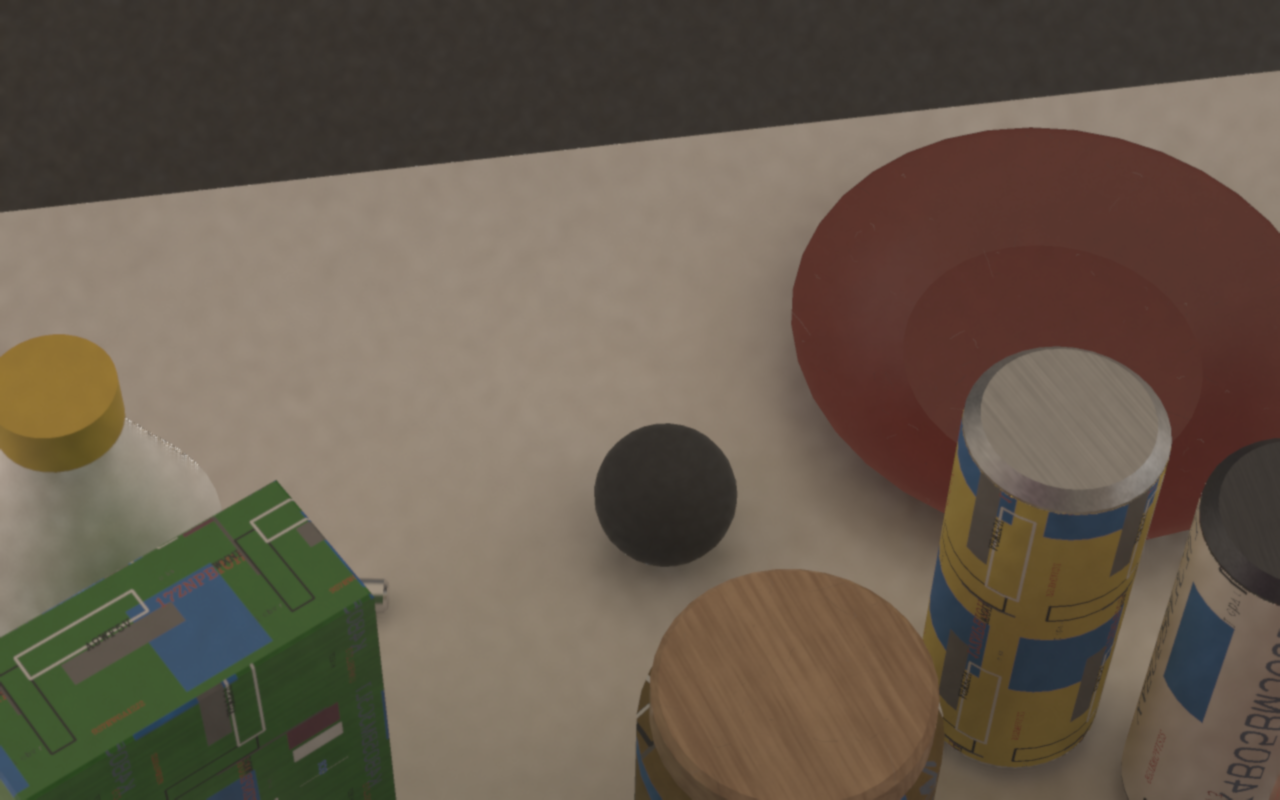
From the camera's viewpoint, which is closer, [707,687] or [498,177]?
[707,687]

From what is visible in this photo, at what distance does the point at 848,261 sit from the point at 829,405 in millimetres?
64

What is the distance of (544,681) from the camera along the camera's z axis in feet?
2.614

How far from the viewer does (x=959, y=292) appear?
2.905 feet

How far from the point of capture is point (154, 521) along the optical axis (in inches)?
25.19

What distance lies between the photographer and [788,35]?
55.23 inches

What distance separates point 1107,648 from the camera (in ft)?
2.439

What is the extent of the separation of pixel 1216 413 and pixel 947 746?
149mm

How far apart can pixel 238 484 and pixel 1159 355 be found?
0.294 meters

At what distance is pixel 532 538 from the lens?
0.828m

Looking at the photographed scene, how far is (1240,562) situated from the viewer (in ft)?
2.182

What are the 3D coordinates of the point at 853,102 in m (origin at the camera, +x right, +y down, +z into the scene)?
(0.114, -0.159, 1.451)

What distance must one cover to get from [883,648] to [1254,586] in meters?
0.094

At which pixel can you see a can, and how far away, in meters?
(1041, 549), 0.691 meters

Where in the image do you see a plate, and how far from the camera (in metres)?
[1037,274], 0.891 metres

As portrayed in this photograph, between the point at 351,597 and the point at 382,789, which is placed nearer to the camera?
the point at 351,597

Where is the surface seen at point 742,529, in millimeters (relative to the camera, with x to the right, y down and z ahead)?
(31, 40, 831)

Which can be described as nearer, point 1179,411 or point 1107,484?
point 1107,484

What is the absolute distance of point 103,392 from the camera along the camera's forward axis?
615mm
